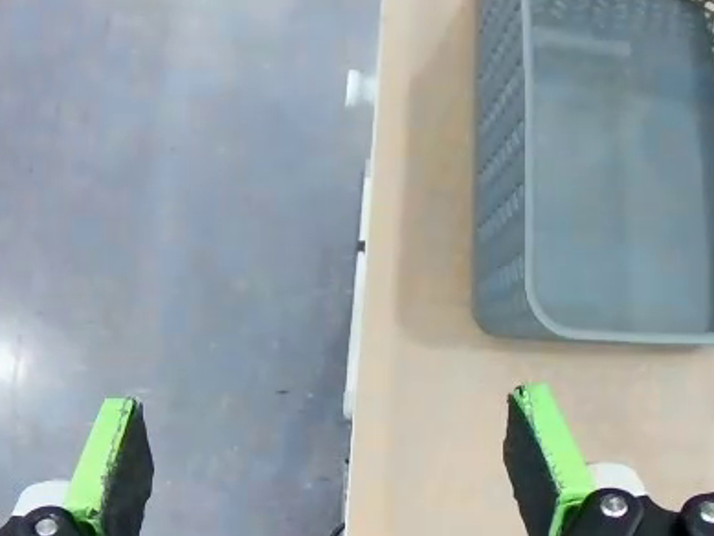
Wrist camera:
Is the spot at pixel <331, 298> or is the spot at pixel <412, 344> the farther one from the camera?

The spot at pixel <331, 298>.

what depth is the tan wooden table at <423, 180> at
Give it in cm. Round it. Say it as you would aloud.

Forty-three centimetres.

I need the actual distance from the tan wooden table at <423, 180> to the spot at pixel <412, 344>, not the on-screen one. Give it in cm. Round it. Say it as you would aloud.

Eleven centimetres.

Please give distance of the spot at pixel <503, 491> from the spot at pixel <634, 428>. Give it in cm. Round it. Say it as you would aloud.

Ten centimetres.

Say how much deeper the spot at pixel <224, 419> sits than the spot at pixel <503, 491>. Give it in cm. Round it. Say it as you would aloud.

Eighty-three centimetres.

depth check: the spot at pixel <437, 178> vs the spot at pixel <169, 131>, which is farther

The spot at pixel <169, 131>.

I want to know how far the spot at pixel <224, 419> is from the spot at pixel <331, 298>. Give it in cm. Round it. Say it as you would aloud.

Thirty-one centimetres.

